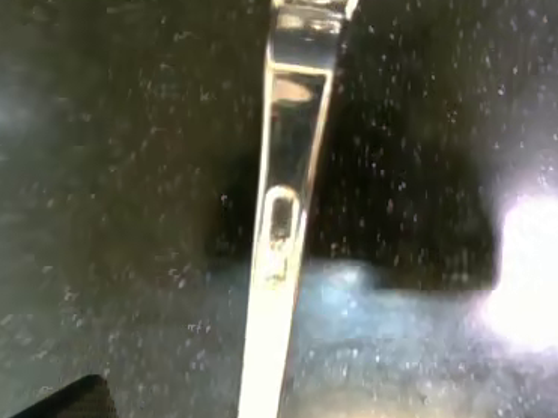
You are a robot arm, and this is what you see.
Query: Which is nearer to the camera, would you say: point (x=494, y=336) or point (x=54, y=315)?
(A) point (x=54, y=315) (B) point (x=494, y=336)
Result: B
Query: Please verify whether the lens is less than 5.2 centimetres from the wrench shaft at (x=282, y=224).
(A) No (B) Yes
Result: A
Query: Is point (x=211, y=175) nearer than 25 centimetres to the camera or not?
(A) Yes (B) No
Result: A
